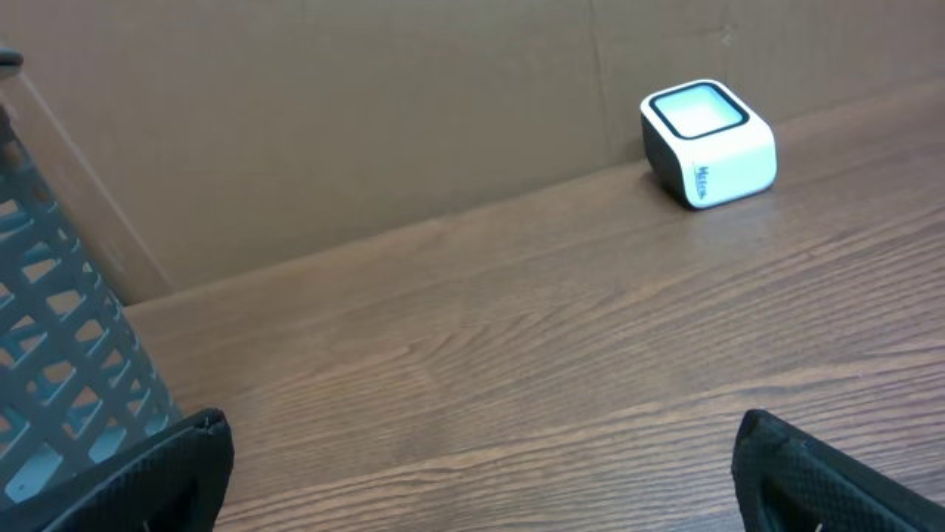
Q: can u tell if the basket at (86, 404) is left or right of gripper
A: left
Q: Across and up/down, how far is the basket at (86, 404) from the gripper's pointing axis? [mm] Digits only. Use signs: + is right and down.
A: (-194, 94)
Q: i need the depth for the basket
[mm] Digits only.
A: 238
